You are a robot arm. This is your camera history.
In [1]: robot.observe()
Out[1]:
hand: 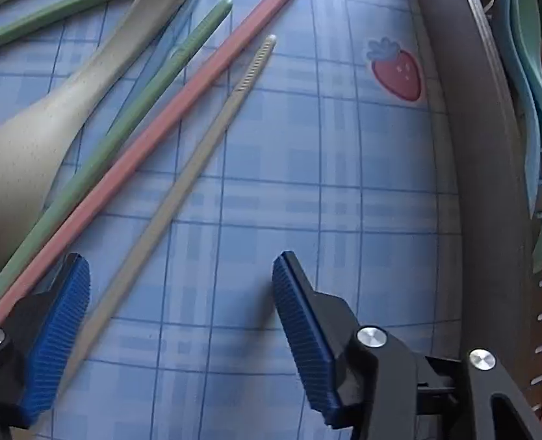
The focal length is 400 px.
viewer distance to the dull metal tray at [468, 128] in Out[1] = 0.144 metres
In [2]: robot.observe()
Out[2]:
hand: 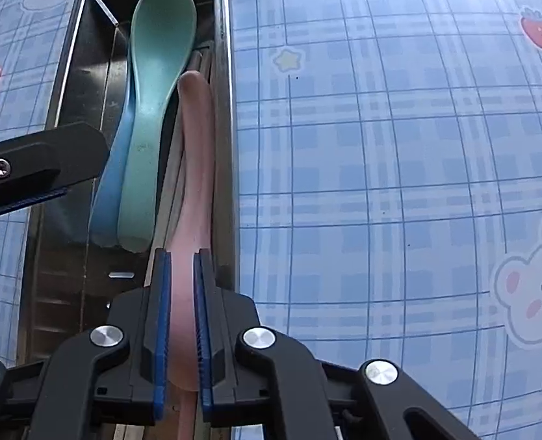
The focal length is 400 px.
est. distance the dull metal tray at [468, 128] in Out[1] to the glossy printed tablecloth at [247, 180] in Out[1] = 0.091 metres
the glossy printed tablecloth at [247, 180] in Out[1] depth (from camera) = 0.137 metres
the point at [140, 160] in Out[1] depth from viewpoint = 0.126 metres
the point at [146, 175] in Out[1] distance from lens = 0.130 metres
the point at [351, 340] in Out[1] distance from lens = 0.084 metres
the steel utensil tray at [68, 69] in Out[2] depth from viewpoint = 0.180 metres
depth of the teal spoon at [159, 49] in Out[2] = 0.192 metres
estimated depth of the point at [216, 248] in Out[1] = 0.132 metres
